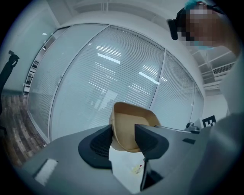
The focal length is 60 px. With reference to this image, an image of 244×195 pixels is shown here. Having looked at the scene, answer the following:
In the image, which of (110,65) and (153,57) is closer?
(110,65)

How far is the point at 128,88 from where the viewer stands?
60.5 centimetres

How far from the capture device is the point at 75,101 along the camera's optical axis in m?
0.508

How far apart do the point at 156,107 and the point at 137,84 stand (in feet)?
1.195

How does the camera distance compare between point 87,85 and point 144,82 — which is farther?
point 144,82

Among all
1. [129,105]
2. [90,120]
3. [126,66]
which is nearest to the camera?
[129,105]

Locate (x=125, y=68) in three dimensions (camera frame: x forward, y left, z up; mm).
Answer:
(609, -30, 322)

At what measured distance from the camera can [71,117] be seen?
488mm

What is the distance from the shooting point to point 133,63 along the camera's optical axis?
24.64 inches

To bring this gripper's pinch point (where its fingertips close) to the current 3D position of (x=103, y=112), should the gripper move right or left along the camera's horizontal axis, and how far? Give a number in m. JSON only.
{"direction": "left", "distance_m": 0.200}

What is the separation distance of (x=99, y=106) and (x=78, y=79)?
0.384m

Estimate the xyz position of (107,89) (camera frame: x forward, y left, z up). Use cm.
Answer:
(57.2, 15.1, 8.1)

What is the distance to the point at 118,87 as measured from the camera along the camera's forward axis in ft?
1.933

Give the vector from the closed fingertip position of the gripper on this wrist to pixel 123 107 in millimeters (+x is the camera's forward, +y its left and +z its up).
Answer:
(37, 6, 26)

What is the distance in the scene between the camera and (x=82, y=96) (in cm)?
52.4

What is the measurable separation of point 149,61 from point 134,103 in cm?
58.8

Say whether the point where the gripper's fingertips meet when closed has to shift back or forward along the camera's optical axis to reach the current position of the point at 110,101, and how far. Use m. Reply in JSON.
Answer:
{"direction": "forward", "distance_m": 0.463}

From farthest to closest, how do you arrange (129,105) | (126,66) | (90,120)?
(126,66), (90,120), (129,105)

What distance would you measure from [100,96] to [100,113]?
18.2cm

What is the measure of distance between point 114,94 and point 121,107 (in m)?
0.446

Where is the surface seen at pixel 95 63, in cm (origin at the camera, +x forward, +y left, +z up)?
(55.9, 30.6, 38.8)

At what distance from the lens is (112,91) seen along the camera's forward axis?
22.78 inches

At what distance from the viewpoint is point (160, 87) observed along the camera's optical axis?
646mm

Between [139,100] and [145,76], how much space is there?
29.9 centimetres

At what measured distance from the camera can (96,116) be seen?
0.539 metres

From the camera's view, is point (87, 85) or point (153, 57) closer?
point (87, 85)

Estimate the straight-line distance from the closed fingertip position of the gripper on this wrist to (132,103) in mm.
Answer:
505
